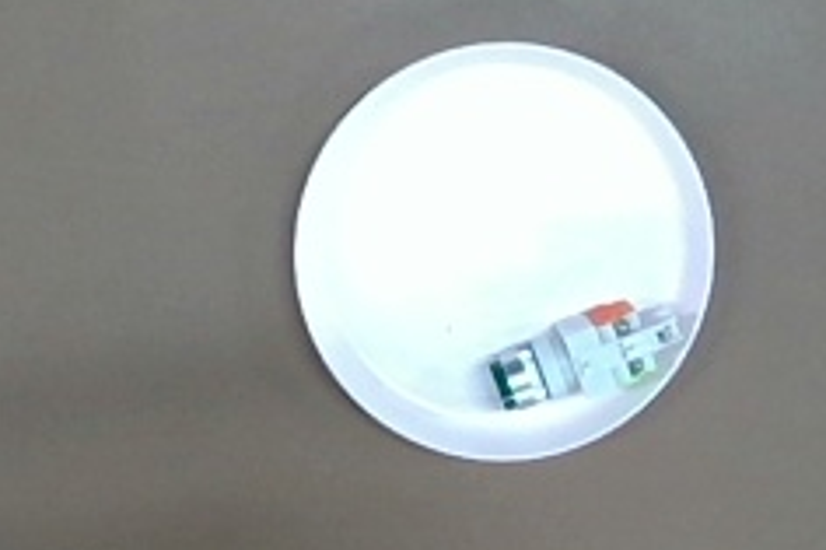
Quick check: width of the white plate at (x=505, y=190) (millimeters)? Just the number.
185

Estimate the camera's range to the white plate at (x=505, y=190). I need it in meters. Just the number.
0.608

